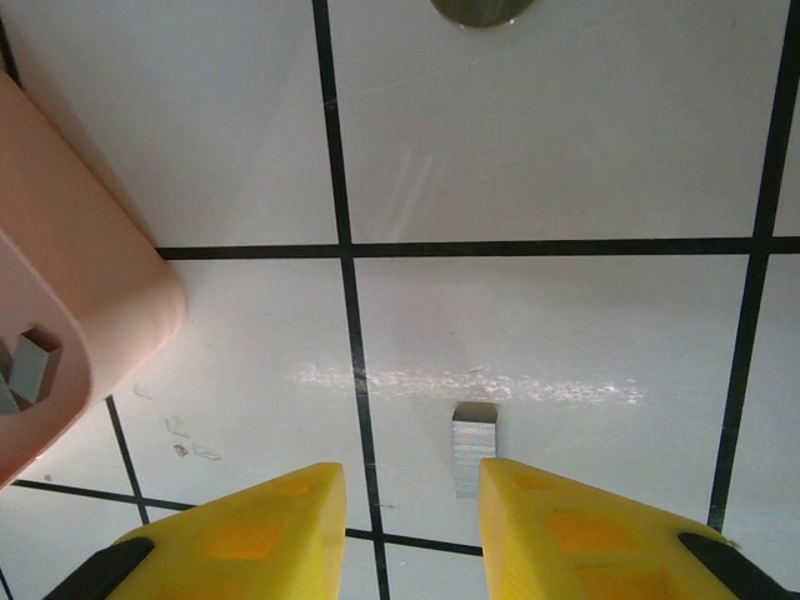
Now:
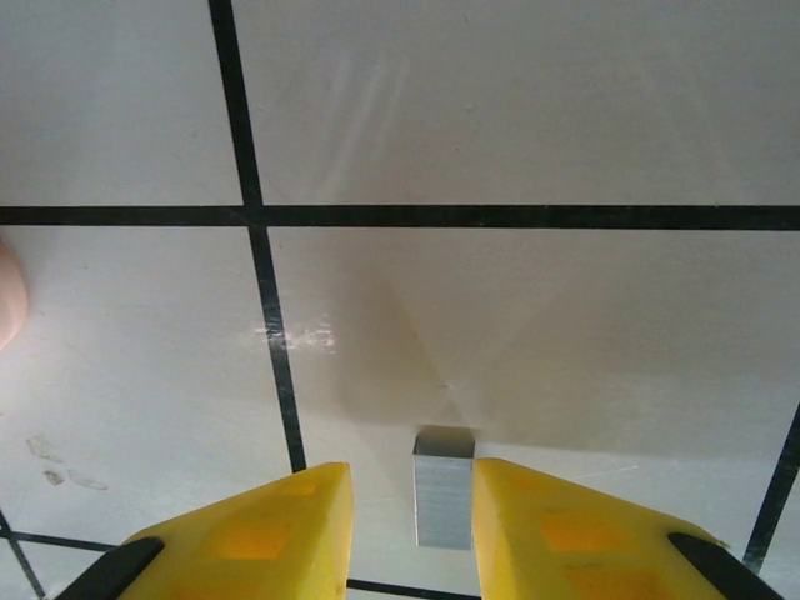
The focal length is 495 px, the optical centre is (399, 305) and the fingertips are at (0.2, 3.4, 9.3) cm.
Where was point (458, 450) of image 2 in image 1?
[486, 417]
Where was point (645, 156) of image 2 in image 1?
[600, 208]
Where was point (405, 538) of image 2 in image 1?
[446, 494]
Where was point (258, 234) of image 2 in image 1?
[347, 262]
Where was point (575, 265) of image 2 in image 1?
[561, 281]
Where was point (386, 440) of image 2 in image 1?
[432, 413]
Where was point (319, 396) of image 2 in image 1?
[384, 380]
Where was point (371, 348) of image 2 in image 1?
[422, 342]
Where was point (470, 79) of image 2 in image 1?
[486, 163]
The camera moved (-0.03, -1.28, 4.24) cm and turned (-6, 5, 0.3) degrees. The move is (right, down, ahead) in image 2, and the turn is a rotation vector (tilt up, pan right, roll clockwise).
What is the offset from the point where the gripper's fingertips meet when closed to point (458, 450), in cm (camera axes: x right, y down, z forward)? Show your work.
In image 1: (486, 417)
Lens distortion: small
With the camera's turn undone = (486, 417) rotated by (6, -5, -0.3) degrees = (441, 362)
Shift in y = 362 - 450 = -88 px
Pixels from centre = 362 - 305 = 57 px
Depth = (focal length * move down - pixels from centre * move ahead) / shift = (495 * (-1.28) - 57 * 4.24) / (-88) = (-633.6 - 241.68) / (-88) = -875.28 / (-88) = 9.9 cm
Right of the camera = (x - centre x) * depth / focal length = (458 - 399) * 9.9 / 495 = 1.2 cm
Down from the camera = (y - centre y) * depth / focal length = (450 - 305) * 9.9 / 495 = 2.9 cm
Offset = (right, down, depth) - fingertips = (1.2, 2.9, 9.9) - (0.2, 3.4, 9.3) = (1.0, -0.5, 0.6) cm
If I closed now, would that point be between the fingertips? maybe
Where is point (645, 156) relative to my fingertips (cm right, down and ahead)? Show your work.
In image 1: (600, 208)
Lens distortion: small
With the camera's turn undone = (600, 208) rotated by (6, -5, -0.3) degrees = (555, 156)
Shift in x = 555 - 645 = -90 px
Pixels from centre = 555 - 399 = 156 px
Depth = (focal length * move right - pixels from centre * move ahead) / shift = (495 * (-0.03) - 156 * 4.24) / (-90) = (-14.85 - 661.44) / (-90) = -676.29 / (-90) = 7.5 cm
Right of the camera = (x - centre x) * depth / focal length = (645 - 399) * 7.5 / 495 = 3.7 cm
Down from the camera = (y - centre y) * depth / focal length = (156 - 305) * 7.5 / 495 = -2.3 cm
Offset = (right, down, depth) - fingertips = (3.7, -2.3, 7.5) - (0.2, 3.4, 9.3) = (3.5, -5.7, -1.8) cm
If I closed now, would that point be between the fingertips? no
